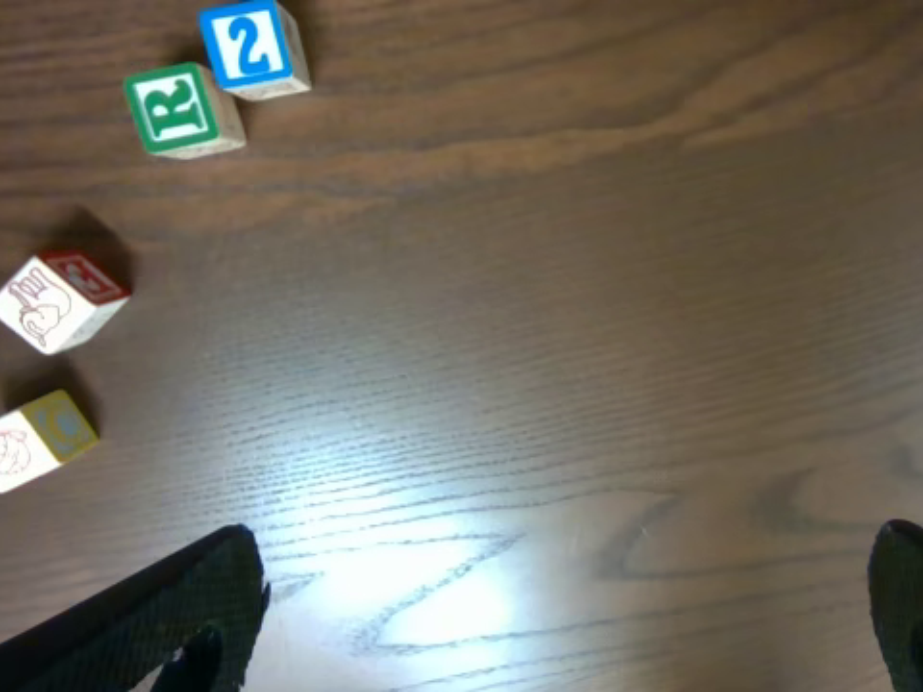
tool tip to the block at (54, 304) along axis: 164 millimetres
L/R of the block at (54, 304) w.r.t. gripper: Left
